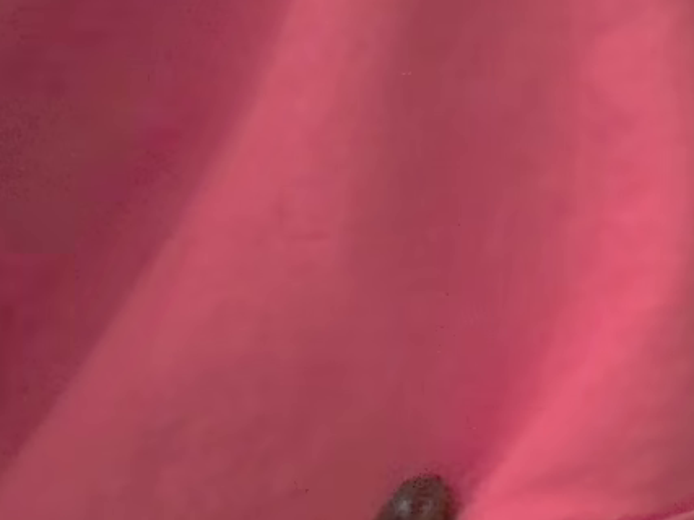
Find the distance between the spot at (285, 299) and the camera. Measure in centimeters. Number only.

11.5

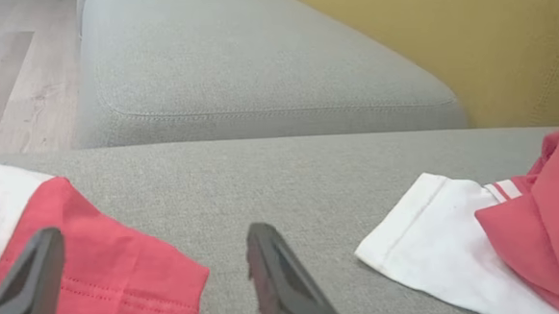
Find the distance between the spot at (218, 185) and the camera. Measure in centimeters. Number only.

37.6

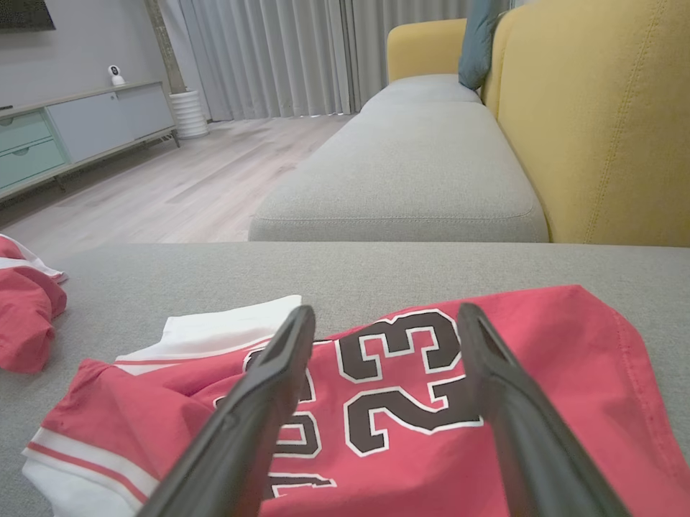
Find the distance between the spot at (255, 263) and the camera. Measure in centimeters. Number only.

44.8

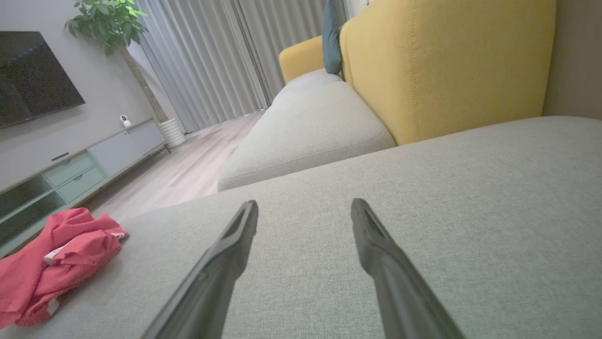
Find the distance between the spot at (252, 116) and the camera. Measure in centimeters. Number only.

350.7

